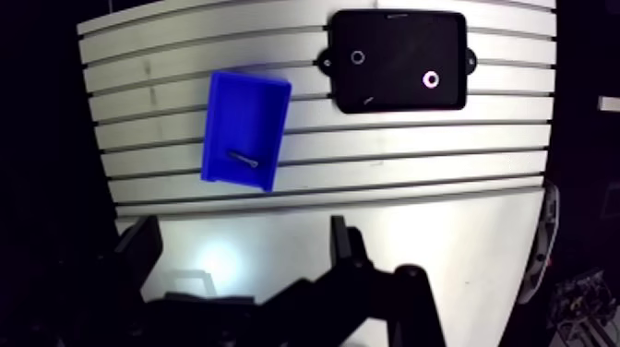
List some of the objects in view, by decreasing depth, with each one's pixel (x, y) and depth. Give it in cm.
1. blue plastic bin: [246, 114], 51.1 cm
2. metal ring: [431, 78], 48.8 cm
3. metal ring: [357, 57], 47.3 cm

